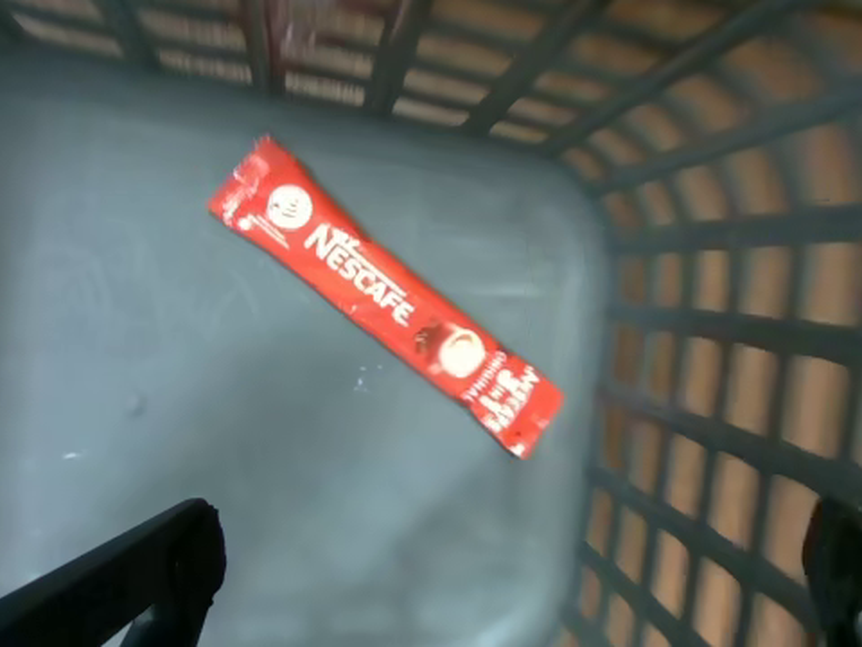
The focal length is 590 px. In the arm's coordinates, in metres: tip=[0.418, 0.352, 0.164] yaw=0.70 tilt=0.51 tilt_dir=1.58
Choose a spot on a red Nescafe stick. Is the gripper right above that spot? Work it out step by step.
Red Nescafe stick: at (385, 295)
Where the gripper would land: (389, 383)
Error right in the picture ≈ -0.003 m
Error up in the picture ≈ 0.035 m
Picture right, in the arm's axes = (cos(yaw), sin(yaw)) = (cos(0.70), sin(0.70)) = (0.765, 0.644)
Picture up, in the arm's axes = (-sin(yaw), cos(yaw)) = (-0.644, 0.765)
Move = error right × picture right + error up × picture up = -0.003 × (0.765, 0.644) + 0.035 × (-0.644, 0.765) = (-0.025, 0.025) m
New position = tip + move = (0.418, 0.352) + (-0.025, 0.025) = (0.393, 0.377) m
Distance to move = √((-0.025)² + 0.025²) = 0.035 m
Lined up (within 0.02 m)? 0.035 ≥ 0.02, so no
